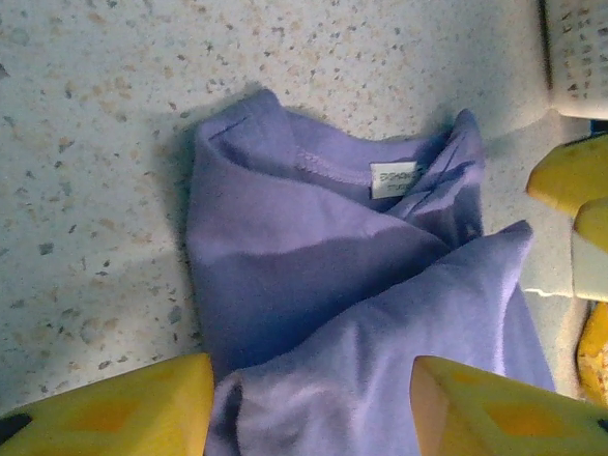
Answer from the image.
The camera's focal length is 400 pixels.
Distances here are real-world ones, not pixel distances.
<question>Find the distance between the spot at (85,0) and the spot at (347,250).</question>
<answer>109 millimetres</answer>
<question>From the camera, how far is the spot at (484,121)?</question>
<answer>282 millimetres</answer>
<question>Are the camera and the spot at (347,250) separated by more than 200 millimetres? Answer yes or no.</question>
<answer>No</answer>
<question>What is the distance between the camera and the spot at (146,346)?</question>
<answer>111 millimetres</answer>
<question>Between the spot at (236,46) and the spot at (85,0), which is at greater depth?</question>
<answer>The spot at (236,46)</answer>
<question>Is the spot at (386,115) farther from the camera than the spot at (185,33), or is it the other way around?</question>
<answer>The spot at (386,115)</answer>
